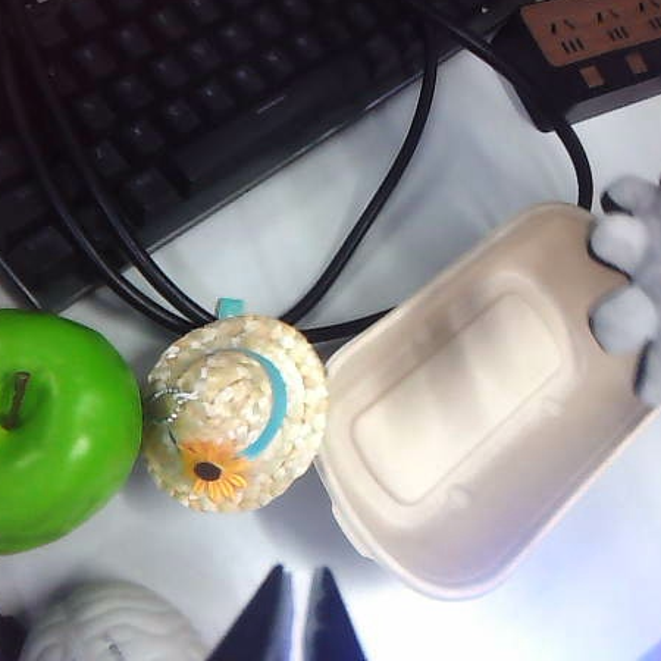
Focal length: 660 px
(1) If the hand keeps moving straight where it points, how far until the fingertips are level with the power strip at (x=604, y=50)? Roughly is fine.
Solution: 38 centimeters
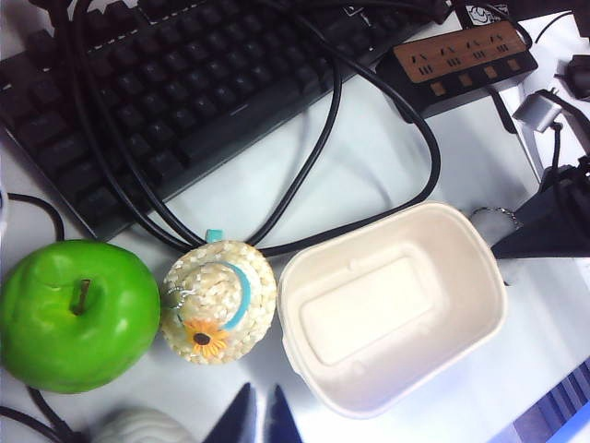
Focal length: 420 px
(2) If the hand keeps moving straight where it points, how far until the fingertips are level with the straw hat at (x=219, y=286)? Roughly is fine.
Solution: 12 centimeters
